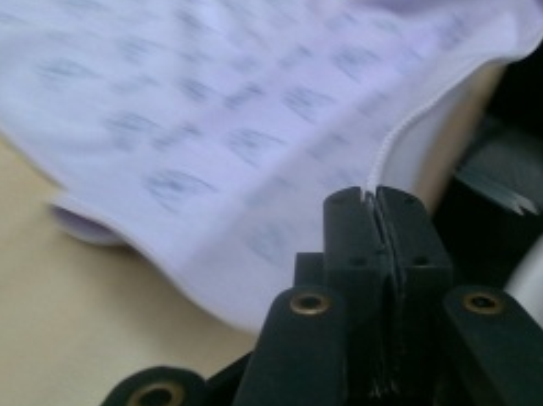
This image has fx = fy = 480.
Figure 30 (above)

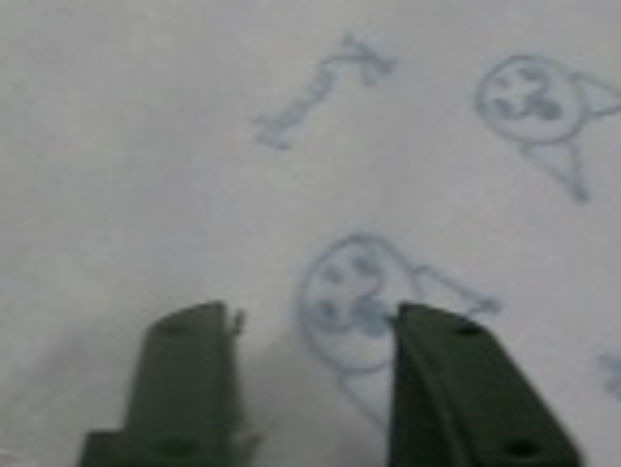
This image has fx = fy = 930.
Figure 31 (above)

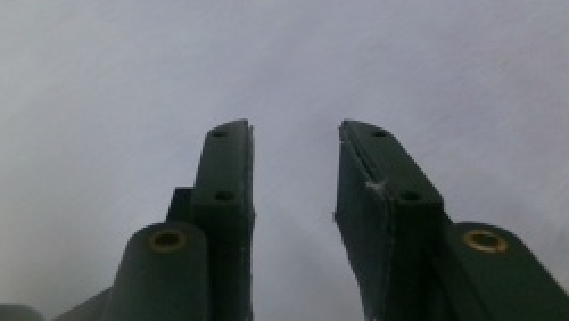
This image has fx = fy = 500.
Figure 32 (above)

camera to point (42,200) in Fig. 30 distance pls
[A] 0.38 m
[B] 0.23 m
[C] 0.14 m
[B] 0.23 m

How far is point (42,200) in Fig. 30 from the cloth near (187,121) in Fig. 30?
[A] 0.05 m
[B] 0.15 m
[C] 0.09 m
[C] 0.09 m

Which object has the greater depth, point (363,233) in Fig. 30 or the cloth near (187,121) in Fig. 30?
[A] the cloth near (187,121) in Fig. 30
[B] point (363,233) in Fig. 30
[A] the cloth near (187,121) in Fig. 30

